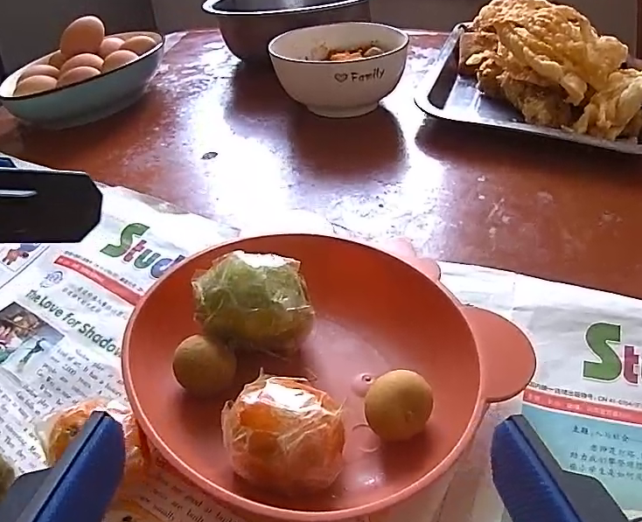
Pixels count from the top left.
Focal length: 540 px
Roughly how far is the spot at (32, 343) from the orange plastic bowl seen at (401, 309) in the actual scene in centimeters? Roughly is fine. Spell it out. nineteen centimetres
